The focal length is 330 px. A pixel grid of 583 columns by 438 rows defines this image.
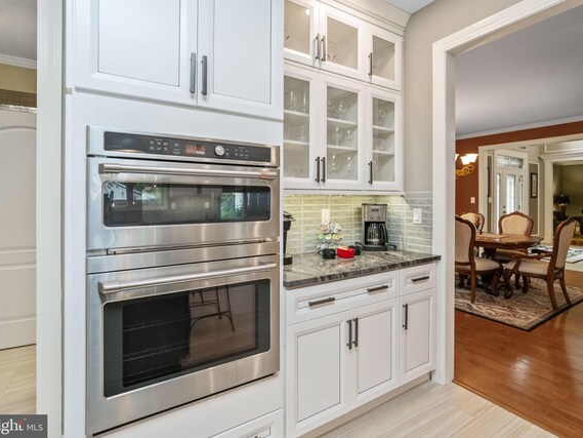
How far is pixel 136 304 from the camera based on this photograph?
1.30 meters

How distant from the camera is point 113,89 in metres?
1.27

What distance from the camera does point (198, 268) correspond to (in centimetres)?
143

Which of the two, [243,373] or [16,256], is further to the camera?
[16,256]

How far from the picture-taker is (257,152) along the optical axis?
1572mm

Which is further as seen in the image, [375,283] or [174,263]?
[375,283]

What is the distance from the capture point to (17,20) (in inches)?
105

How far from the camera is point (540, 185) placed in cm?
929

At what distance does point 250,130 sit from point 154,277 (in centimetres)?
78

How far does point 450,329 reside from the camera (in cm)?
241

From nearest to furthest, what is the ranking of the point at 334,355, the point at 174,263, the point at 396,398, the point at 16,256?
the point at 174,263 < the point at 334,355 < the point at 396,398 < the point at 16,256

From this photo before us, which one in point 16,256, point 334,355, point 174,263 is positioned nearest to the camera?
point 174,263

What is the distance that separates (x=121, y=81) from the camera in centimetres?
129

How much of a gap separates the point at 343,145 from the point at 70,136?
1675mm

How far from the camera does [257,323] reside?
1604mm

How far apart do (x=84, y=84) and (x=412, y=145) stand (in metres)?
2.14

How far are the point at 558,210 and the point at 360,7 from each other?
42.8ft

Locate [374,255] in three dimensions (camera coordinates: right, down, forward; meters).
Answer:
(0.60, 0.26, 2.37)

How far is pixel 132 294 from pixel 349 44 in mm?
2118

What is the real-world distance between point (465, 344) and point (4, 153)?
4.52m

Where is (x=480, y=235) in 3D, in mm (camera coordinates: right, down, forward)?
(2703, 234, 4673)

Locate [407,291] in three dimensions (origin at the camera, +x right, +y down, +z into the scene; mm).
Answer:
(765, 479, 2169)

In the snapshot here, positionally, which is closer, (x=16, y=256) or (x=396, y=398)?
(x=396, y=398)
